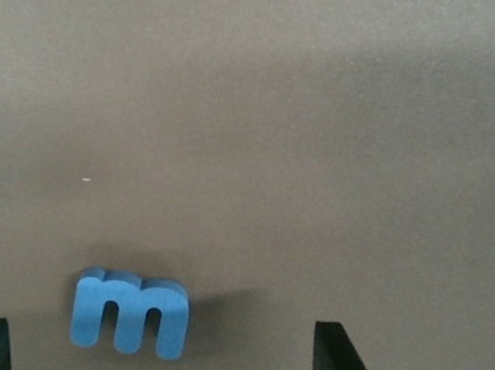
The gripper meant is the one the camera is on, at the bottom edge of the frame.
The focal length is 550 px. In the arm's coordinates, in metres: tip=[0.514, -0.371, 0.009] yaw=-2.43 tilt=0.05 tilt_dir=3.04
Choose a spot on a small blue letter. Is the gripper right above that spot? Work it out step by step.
Small blue letter: at (136, 296)
Going straight down, the gripper lands at: (161, 341)
Error right in the image ≈ -0.007 m
Error up in the image ≈ 0.015 m
Image right, in the arm's axes = (cos(yaw), sin(yaw)) = (cos(-2.43), sin(-2.43)) = (-0.757, -0.653)
Image up, in the arm's axes = (-sin(yaw), cos(yaw)) = (0.653, -0.757)
Move = error right × image right + error up × image up = -0.007 × (-0.757, -0.653) + 0.015 × (0.653, -0.757) = (0.015, -0.007) m
New position = tip + move = (0.514, -0.371) + (0.015, -0.007) = (0.529, -0.378) m
Length of the move = √(0.015² + (-0.007)²) = 0.017 m
Lined up (within 0.02 m)? 0.017 < 0.02, so yes
